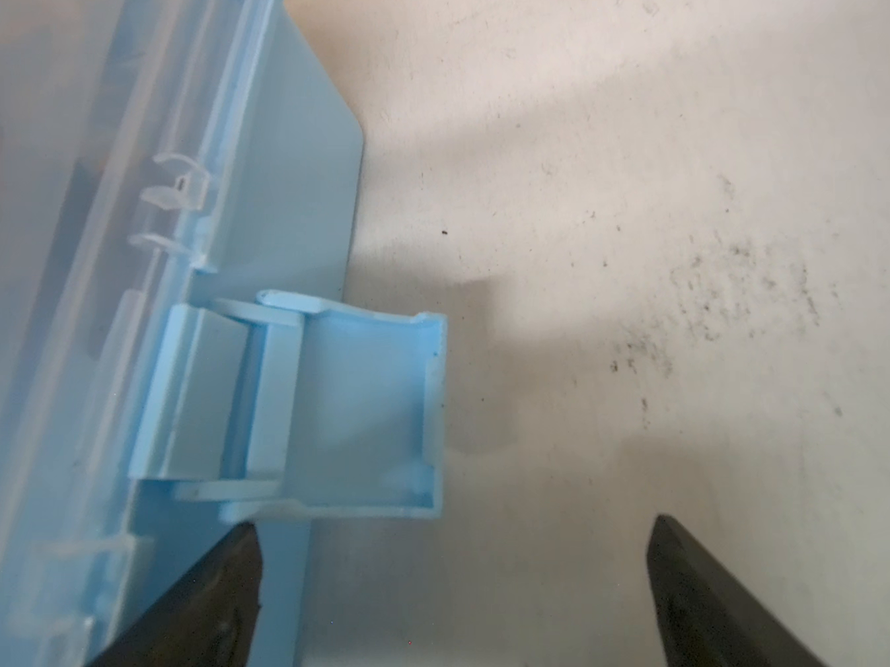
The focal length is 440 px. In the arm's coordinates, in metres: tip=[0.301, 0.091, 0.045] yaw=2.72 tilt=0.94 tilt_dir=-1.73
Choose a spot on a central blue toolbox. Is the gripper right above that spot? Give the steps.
Central blue toolbox: at (6, 250)
Going straight down, the gripper lands at: (479, 543)
Offset right in the image ≈ -0.058 m
Offset up in the image ≈ 0.044 m
Image right, in the arm's axes = (cos(yaw), sin(yaw)) = (cos(2.72), sin(2.72)) = (-0.912, 0.409)
Image up, in the arm's axes = (-sin(yaw), cos(yaw)) = (-0.409, -0.912)
Move = offset right · image right + offset up · image up = -0.058 · (-0.912, 0.409) + 0.044 · (-0.409, -0.912) = (0.035, -0.064) m
Goal = tip + move = (0.301, 0.091) + (0.035, -0.064) = (0.336, 0.027) m
Length of the move = √(0.035² + (-0.064)²) = 0.073 m
Lined up (within 0.02 m)? 0.073 ≥ 0.02, so no
